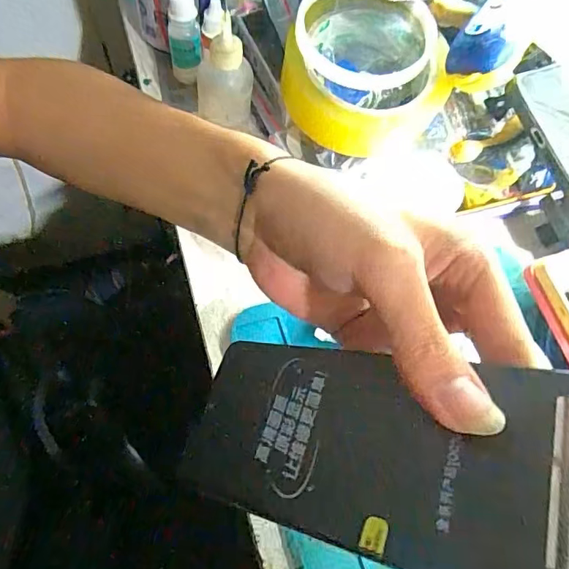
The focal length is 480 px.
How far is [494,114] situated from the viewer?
348 mm

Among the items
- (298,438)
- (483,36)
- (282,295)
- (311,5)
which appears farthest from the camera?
(311,5)

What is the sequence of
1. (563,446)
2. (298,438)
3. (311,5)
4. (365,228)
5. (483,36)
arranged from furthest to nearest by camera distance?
(311,5) → (483,36) → (298,438) → (365,228) → (563,446)

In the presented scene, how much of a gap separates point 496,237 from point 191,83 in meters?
0.25

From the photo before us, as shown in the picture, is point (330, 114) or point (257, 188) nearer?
point (257, 188)

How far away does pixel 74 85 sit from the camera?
303mm

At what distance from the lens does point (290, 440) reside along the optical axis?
0.680 ft

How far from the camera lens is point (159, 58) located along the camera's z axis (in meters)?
0.38

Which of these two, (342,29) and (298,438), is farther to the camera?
(342,29)

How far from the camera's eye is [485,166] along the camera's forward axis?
1.122 ft

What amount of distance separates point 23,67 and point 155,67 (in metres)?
0.11

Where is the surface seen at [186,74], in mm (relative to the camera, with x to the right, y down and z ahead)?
(-75, -159, 349)

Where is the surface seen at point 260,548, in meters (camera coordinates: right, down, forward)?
(-0.013, 0.131, 0.252)

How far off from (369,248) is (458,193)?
0.18 metres

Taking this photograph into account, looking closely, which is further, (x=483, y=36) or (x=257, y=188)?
(x=483, y=36)

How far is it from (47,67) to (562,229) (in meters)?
0.36

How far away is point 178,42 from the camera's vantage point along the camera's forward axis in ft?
1.08

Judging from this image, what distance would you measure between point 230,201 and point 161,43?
20.8cm

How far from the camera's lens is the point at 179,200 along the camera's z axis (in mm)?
261

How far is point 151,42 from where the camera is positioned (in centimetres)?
37.2

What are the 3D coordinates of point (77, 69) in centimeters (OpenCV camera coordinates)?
(-14.0, -14.5, 30.5)

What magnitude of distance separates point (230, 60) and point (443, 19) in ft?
0.47

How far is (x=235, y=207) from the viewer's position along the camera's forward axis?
23.4 cm
